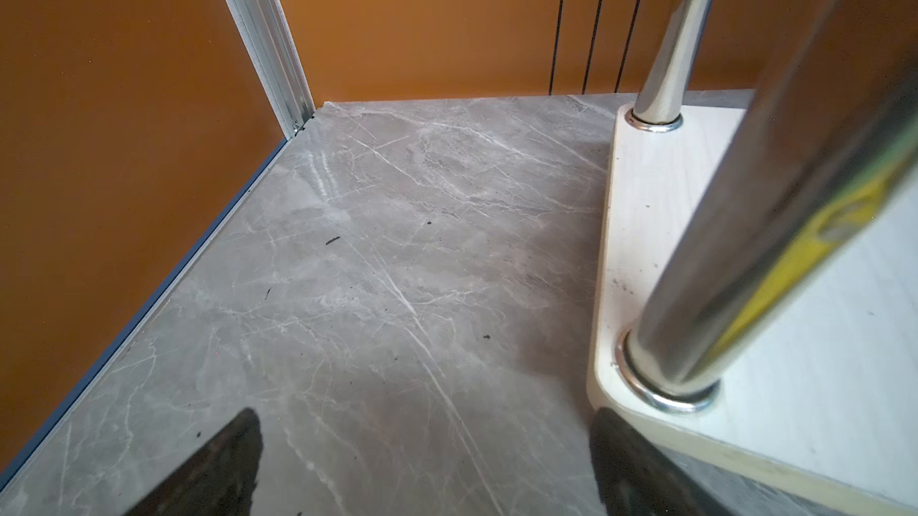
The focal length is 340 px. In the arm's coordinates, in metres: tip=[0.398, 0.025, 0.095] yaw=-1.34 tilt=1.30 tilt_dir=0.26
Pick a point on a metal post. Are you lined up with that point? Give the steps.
Metal post: pixel (653, 116)
Going straight down, the gripper lands at: (444, 506)
Offset right in the image ≈ 0.140 m
Offset up in the image ≈ 0.160 m
Image right, in the arm's axes = (cos(yaw), sin(yaw)) = (cos(-1.34), sin(-1.34)) = (0.229, -0.973)
Image up, in the arm's axes = (-sin(yaw), cos(yaw)) = (0.973, 0.229)
Move = offset right · image right + offset up · image up = 0.140 · (0.229, -0.973) + 0.160 · (0.973, 0.229) = (0.188, -0.100) m
New position = tip + move = (0.398, 0.025) + (0.188, -0.100) = (0.586, -0.075) m
Distance to move = √(0.188² + (-0.100)²) = 0.213 m
Lined up (within 0.02 m)? 0.213 ≥ 0.02, so no
